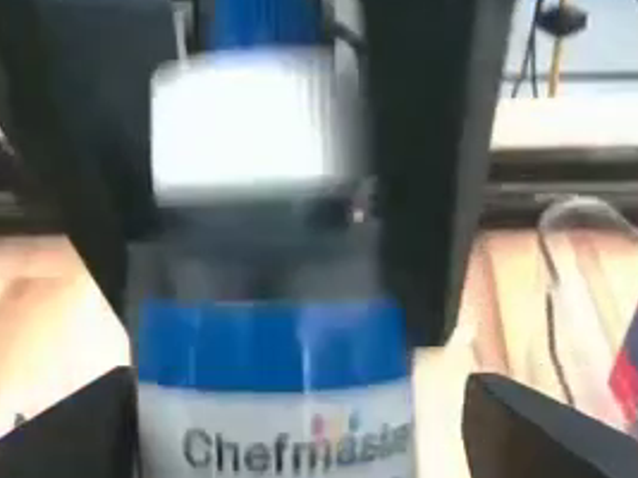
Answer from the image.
Sweeping upward from the bottom border of the picture, would the white cap at pixel x=256, y=139 be reached after the bottle at pixel x=266, y=319?
Answer:
yes
Suppose the gripper picks items starting from the bottom of the frame and working up. Which of the white cap at pixel x=256, y=139 or the bottle at pixel x=266, y=319 does it pick second?
Answer:
the white cap
